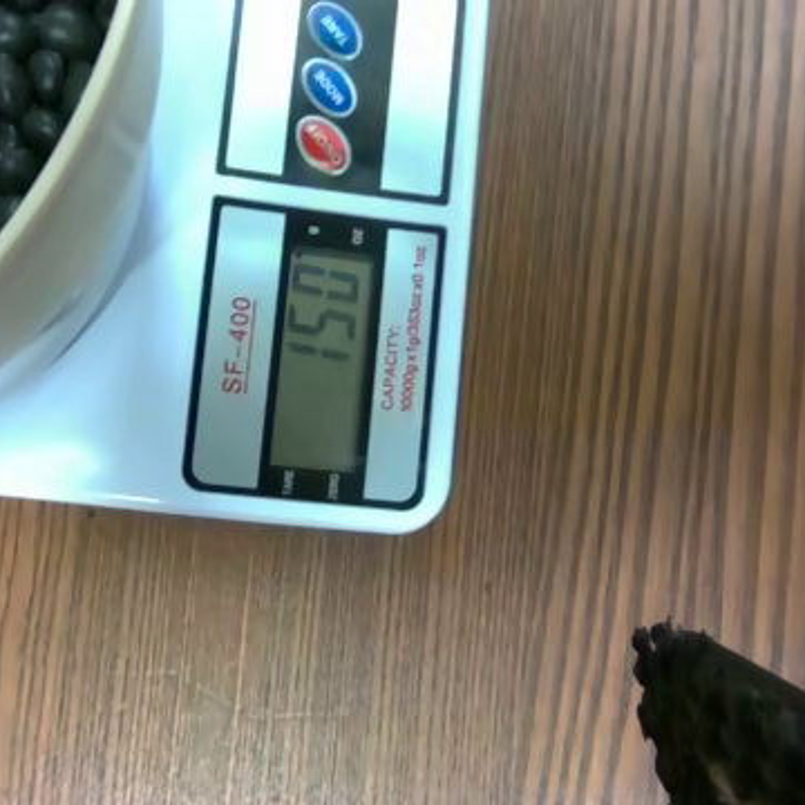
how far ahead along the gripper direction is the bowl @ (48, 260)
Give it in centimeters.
About 2.7 cm.

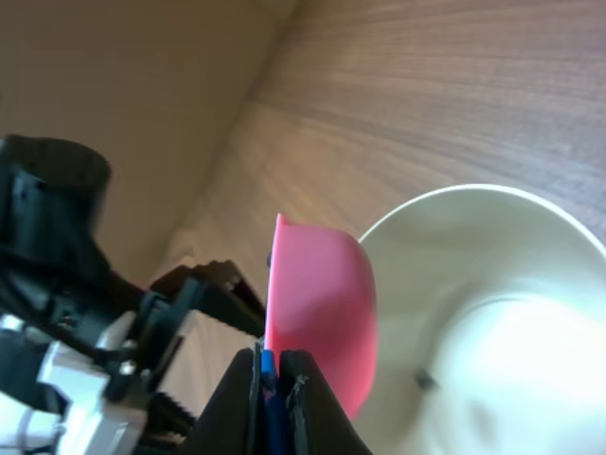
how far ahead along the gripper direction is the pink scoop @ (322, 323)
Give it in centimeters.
About 2.2 cm.

